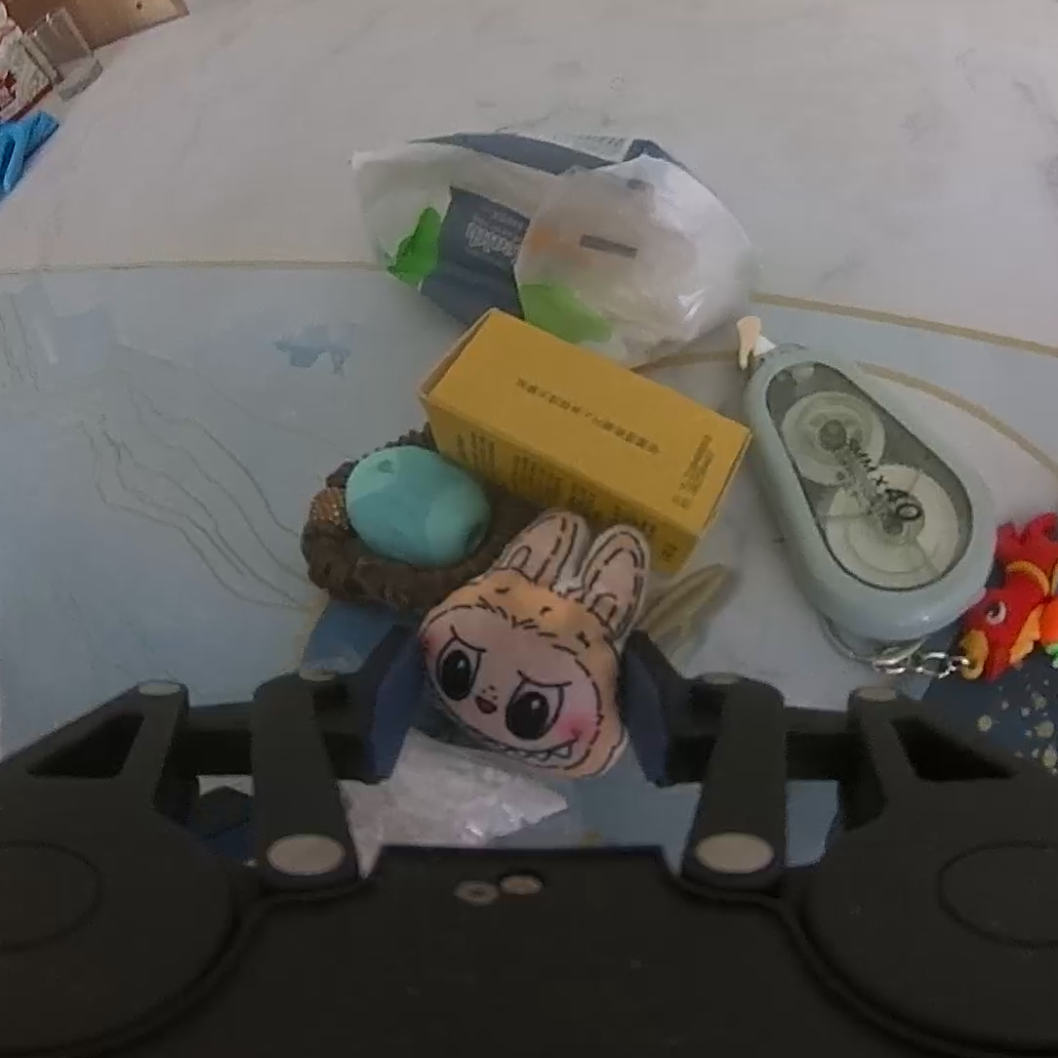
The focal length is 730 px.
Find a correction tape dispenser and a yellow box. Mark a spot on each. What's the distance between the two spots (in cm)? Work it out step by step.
Correction tape dispenser: pixel (862, 483), depth ≈ 16.3 cm
Yellow box: pixel (589, 444), depth ≈ 16.1 cm
Difference across the image ≈ 6.9 cm
Depth difference = 16.3 - 16.1 = 0.2 cm
Distance = √(difference across the image² + depth difference²) = √(6.9² + 0.2²) = 6.9 cm
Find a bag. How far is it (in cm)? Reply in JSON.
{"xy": [442, 806], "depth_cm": 13.6}
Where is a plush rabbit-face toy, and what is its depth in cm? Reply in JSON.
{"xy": [530, 670], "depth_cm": 12.9}
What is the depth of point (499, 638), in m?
0.131
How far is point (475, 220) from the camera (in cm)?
20.3
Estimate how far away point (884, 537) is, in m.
0.155
